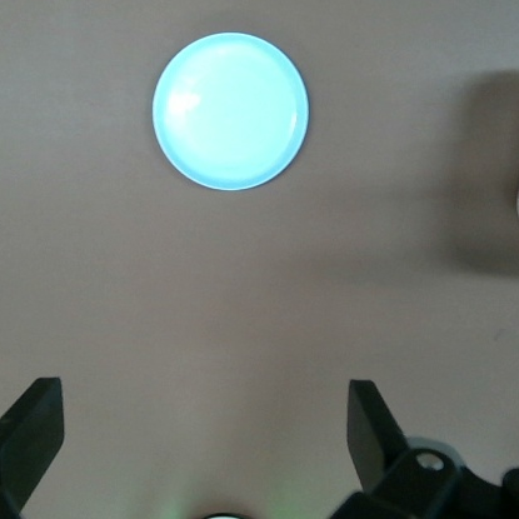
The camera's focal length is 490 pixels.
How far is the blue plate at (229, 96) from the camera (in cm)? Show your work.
Physical span ≈ 18.5 cm
Opposite edges: (230, 33), (230, 189)
Apparent span = 189 − 33 = 156 px
Distance = focal length × physical span / apparent span = 490 × 18.5 / 156 = 58.1 cm
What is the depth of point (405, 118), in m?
0.596
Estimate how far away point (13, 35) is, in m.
0.588
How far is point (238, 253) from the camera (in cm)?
63.0
